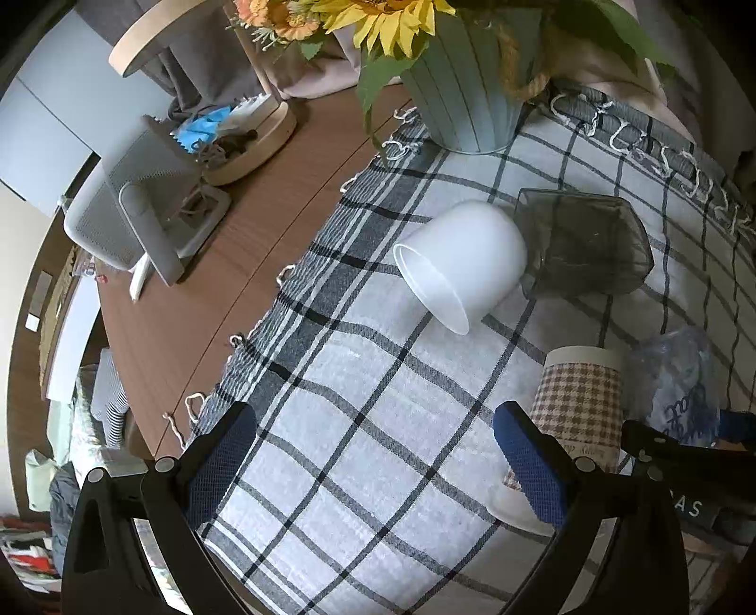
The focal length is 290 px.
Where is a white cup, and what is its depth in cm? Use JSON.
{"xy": [460, 265], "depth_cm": 14.1}
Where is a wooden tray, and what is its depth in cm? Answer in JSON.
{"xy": [241, 137], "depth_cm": 32.2}
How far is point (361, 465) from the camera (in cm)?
18.1
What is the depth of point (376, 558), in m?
0.155
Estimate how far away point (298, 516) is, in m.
0.180
